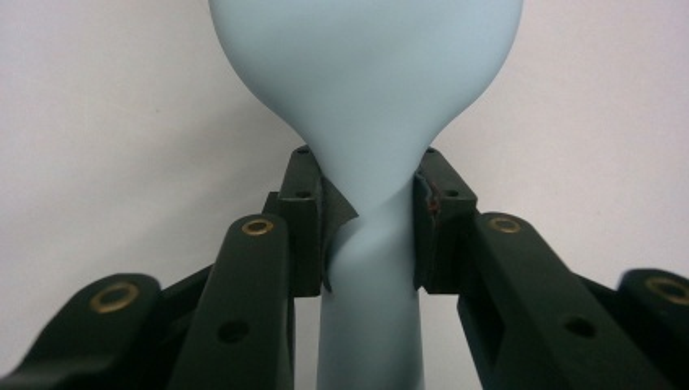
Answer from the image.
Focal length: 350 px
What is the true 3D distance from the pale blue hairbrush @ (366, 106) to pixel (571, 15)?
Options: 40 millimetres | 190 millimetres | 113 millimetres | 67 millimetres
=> 190 millimetres
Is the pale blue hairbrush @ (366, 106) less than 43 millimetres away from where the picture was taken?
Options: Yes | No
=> No
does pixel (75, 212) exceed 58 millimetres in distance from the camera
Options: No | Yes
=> Yes
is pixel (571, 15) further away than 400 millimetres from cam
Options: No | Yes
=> No
